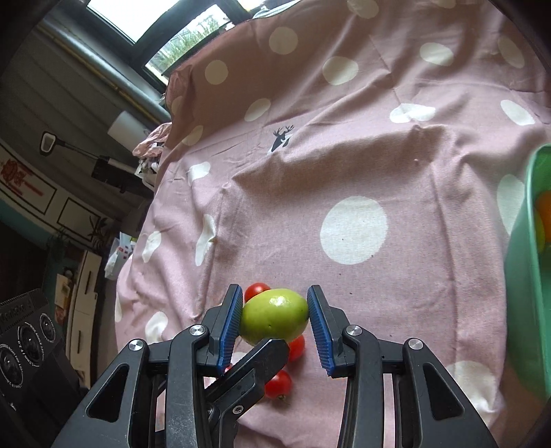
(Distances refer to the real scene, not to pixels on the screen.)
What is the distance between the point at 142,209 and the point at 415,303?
1.970m

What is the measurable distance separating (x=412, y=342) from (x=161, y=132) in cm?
80.5

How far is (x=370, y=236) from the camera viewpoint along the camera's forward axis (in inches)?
7.19

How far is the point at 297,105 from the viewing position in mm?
321

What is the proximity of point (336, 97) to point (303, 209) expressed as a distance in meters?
0.212

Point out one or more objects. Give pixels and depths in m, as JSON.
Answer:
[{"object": "green fruit", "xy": [274, 315], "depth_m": 0.110}]

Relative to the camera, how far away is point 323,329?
3.27 inches

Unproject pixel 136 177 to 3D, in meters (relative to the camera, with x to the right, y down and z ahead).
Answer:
(-0.886, -0.381, 1.118)

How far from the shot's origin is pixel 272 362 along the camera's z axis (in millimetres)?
86

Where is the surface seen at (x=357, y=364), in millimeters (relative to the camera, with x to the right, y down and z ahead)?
(29, 44, 60)

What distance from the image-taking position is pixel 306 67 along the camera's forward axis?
1.054ft

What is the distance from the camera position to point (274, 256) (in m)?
0.231

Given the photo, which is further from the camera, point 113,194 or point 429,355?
point 113,194

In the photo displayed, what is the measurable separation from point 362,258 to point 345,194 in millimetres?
72

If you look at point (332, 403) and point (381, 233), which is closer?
point (332, 403)

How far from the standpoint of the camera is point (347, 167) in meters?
0.208

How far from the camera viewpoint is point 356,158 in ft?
0.658

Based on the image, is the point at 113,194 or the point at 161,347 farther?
the point at 113,194
